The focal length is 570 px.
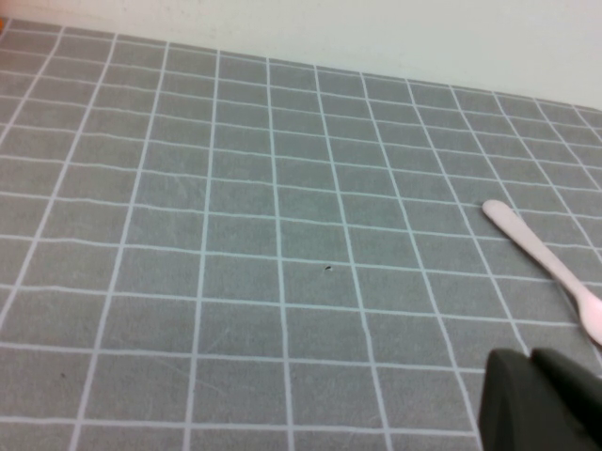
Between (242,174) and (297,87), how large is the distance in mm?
149

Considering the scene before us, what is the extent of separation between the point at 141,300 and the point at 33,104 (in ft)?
0.672

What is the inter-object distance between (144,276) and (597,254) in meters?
0.330

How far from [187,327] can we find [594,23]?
491mm

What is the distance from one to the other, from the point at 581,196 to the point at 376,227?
203mm

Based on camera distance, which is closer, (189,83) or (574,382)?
(574,382)

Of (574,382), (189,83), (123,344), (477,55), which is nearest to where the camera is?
(574,382)

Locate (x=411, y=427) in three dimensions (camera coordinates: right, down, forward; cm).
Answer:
(5.7, 9.7, 29.3)

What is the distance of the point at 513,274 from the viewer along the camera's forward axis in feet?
1.295

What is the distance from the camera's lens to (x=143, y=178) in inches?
15.39

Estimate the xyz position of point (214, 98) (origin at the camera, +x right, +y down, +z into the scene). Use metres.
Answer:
(-0.072, -0.118, 0.485)

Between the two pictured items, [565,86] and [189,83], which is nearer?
[189,83]

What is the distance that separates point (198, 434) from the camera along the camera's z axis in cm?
26.8

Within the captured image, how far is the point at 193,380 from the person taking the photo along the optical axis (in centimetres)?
28.8

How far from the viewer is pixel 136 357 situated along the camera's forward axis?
0.955ft

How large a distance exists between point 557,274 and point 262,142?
23.7 centimetres

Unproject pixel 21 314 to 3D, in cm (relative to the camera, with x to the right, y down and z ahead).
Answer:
(-14.3, 3.9, 29.6)

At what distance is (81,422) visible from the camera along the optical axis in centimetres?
26.2

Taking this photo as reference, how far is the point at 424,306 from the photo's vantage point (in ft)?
1.168

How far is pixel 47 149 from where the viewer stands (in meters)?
0.393

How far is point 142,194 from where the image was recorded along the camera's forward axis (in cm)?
37.9

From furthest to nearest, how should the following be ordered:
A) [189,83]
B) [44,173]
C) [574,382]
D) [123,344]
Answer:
[189,83] → [44,173] → [123,344] → [574,382]
